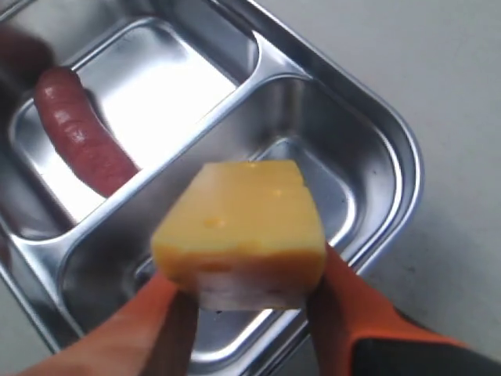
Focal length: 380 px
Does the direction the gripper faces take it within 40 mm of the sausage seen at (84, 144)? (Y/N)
N
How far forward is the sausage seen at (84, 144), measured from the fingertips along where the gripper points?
99 mm
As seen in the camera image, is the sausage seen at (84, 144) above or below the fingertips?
above
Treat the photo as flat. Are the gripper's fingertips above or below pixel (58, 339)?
above
